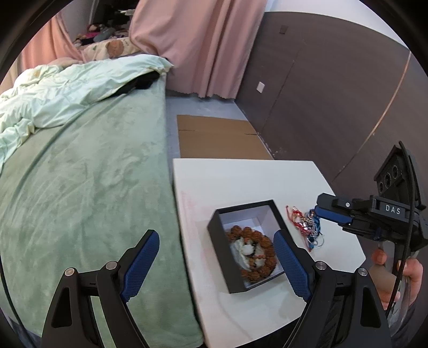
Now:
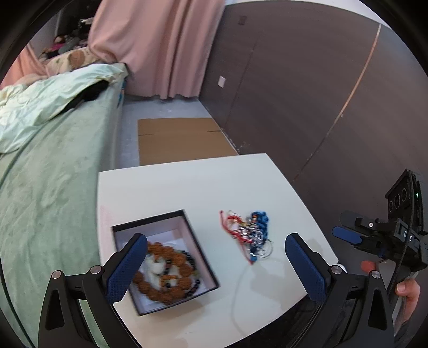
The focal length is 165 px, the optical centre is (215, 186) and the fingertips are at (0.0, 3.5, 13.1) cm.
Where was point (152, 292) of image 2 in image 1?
[243, 272]
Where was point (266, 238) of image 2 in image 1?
[319, 231]
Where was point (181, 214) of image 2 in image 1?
[269, 204]
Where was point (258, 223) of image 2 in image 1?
[314, 219]
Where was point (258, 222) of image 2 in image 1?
[314, 218]
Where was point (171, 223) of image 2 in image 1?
[256, 211]
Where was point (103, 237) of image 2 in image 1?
[187, 221]
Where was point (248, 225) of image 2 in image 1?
[307, 219]
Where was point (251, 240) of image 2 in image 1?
[310, 231]
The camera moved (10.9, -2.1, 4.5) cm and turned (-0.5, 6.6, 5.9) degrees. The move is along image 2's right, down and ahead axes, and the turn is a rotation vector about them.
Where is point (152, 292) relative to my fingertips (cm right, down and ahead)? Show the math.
Match in image 1: (243, 272)
Lens distortion: too large to triangulate
Depth ≈ 17.2 cm
Right of the camera ≈ -8.2 cm
Down from the camera ≈ 13.9 cm
Offset = (right, down, depth) - fingertips = (-8.2, 13.9, 17.2) - (0.0, 3.5, 13.1) = (-8.2, 10.4, 4.1) cm
Would the fingertips close on that exact spot? no
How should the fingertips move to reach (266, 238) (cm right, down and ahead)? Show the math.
Match in image 1: (319, 231)
Lens distortion: too large to triangulate
Depth ≈ 28.1 cm
Right of the camera ≈ 9.3 cm
Down from the camera ≈ 9.5 cm
Offset = (right, down, depth) - fingertips = (9.3, 9.5, 28.1) - (0.0, 3.5, 13.1) = (9.3, 6.0, 15.0) cm
Would the fingertips close on that exact spot? no
